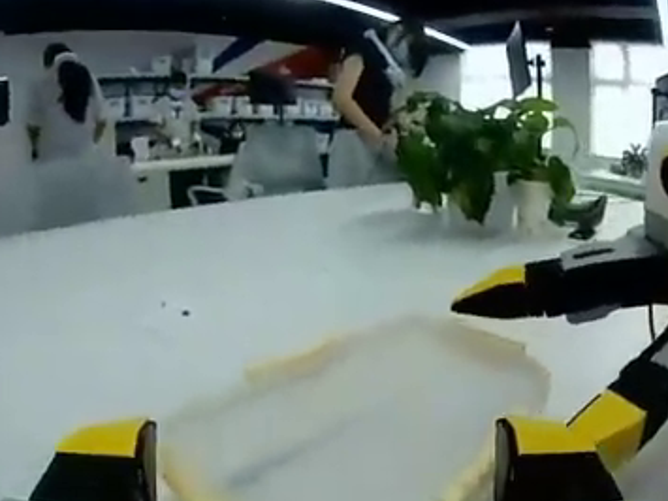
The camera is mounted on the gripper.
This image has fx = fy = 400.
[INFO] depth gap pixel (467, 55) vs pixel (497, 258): 4.8 metres
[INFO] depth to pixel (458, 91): 5.6 metres
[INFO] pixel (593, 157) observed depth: 4.6 metres
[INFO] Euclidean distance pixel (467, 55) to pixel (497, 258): 6.0 metres
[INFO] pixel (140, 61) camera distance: 4.6 metres
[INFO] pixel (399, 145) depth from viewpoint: 0.7 metres
